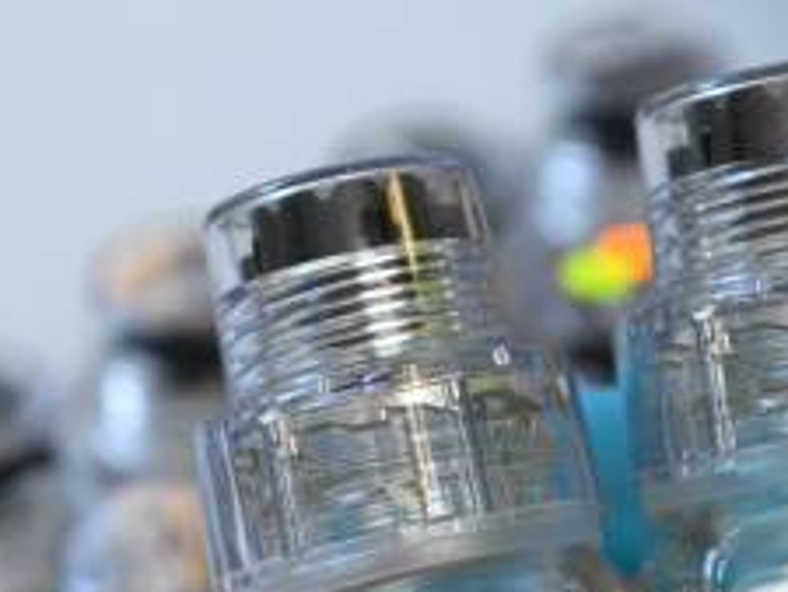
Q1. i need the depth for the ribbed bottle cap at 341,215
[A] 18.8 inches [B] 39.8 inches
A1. A

